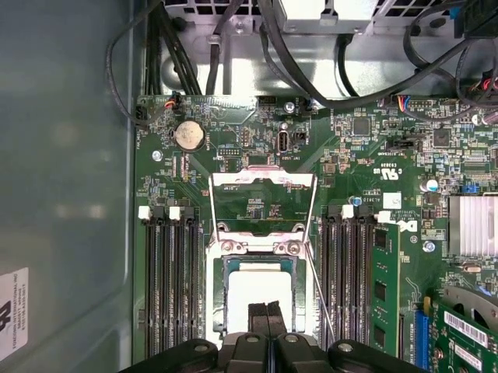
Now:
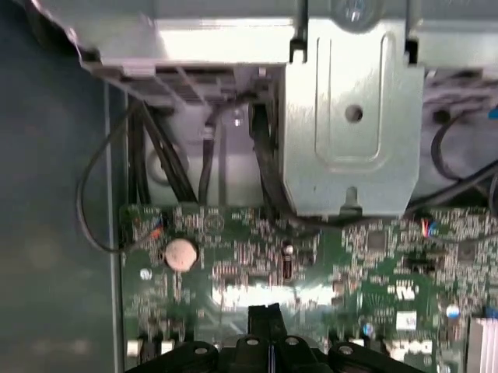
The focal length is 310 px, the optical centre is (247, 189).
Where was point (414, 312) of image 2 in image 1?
[399, 194]
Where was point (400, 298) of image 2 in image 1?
[385, 179]
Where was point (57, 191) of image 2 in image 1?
[94, 36]
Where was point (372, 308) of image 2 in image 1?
[361, 189]
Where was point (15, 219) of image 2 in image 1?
[65, 25]
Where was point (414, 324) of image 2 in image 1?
[399, 204]
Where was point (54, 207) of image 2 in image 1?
[91, 47]
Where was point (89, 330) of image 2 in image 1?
[108, 180]
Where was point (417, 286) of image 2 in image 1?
[400, 168]
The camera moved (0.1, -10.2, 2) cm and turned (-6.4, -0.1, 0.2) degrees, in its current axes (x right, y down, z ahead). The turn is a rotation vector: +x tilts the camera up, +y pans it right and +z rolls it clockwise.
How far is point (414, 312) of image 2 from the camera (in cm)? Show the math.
Match in image 1: (399, 194)
Lens distortion: small
With the camera's turn undone = (399, 194) rotated by (6.4, 0.1, -0.2) degrees = (400, 159)
Disparity in y = 159 - 312 = -153 px
Pixels from centre = 159 - 189 = -30 px
Depth = (focal length * move down - pixels from centre * move ahead) / disparity = (310 * (-10.2) - (-30) * 2) / (-153) = (-3162 - (-60)) / (-153) = -3102 / (-153) = 20.3 cm
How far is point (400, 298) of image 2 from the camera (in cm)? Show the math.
Match in image 1: (385, 179)
Lens distortion: small
With the camera's turn undone = (385, 179) rotated by (6.4, 0.1, -0.2) degrees = (387, 144)
Disparity in y = 144 - 298 = -154 px
Pixels from centre = 144 - 189 = -45 px
Depth = (focal length * move down - pixels from centre * move ahead) / disparity = (310 * (-10.2) - (-45) * 2) / (-154) = (-3162 - (-90)) / (-154) = -3072 / (-154) = 19.9 cm
